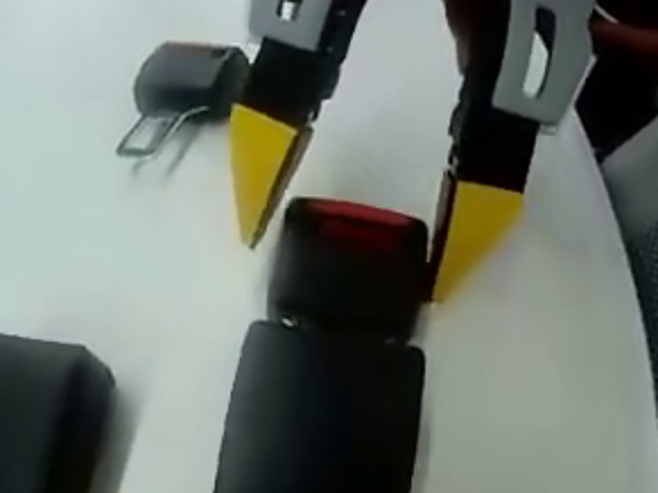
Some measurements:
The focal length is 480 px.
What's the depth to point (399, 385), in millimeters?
127 millimeters
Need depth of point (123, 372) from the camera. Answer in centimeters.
15.3 centimeters
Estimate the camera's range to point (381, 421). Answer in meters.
0.121 meters
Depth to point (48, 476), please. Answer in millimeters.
105 millimeters
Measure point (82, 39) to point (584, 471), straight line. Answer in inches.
15.6 inches
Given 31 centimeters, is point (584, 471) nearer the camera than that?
yep
